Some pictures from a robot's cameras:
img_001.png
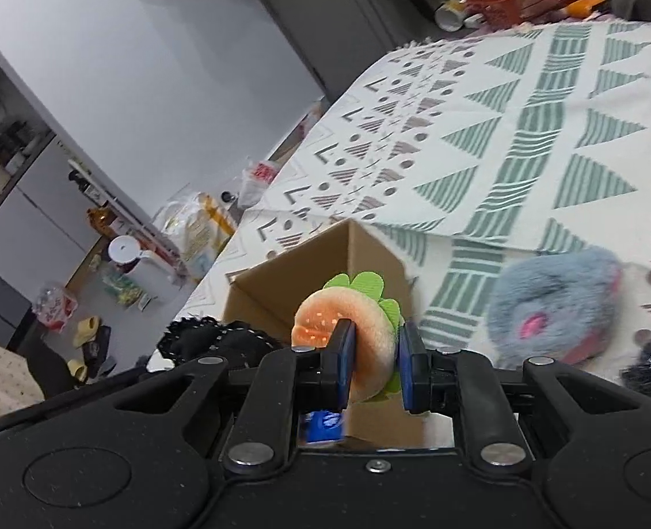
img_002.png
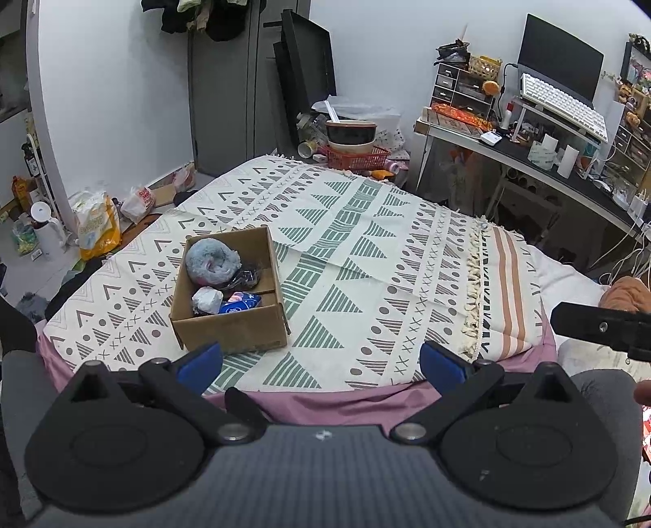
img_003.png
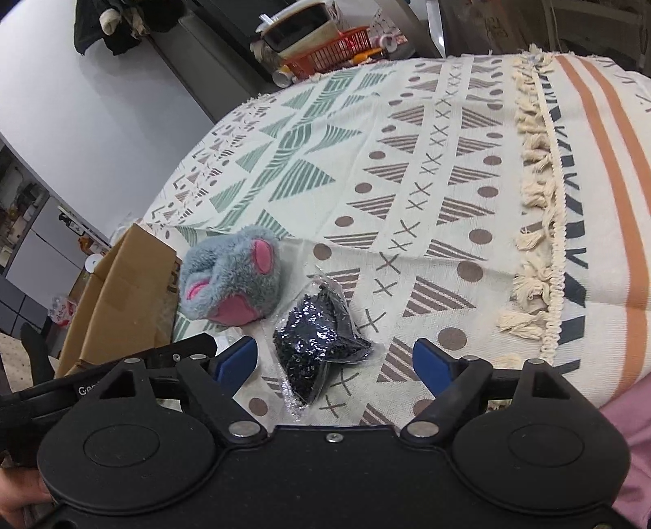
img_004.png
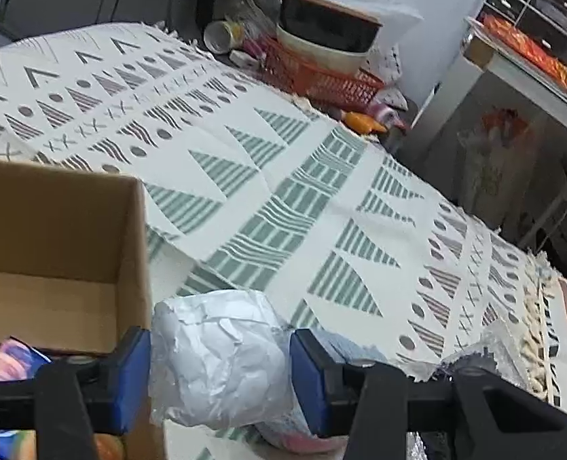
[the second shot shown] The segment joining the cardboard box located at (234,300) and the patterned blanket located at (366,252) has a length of 29.4cm.
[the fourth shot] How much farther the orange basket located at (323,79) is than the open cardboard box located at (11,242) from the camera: 43.5cm.
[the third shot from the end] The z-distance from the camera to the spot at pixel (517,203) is 112.4cm.
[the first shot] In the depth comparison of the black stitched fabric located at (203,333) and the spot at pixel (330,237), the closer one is the black stitched fabric located at (203,333).
